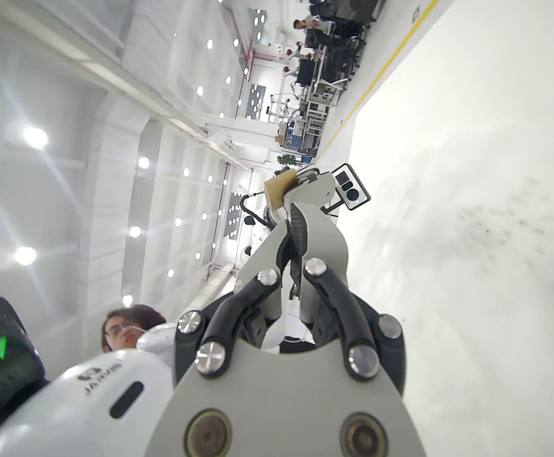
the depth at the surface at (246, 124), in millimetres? 4974
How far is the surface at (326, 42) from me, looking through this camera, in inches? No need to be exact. 149
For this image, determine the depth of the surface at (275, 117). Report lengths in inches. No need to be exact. 242
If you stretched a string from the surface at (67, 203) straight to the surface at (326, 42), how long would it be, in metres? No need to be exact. 5.00
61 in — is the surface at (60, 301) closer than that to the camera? no
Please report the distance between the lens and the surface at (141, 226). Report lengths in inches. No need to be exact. 147
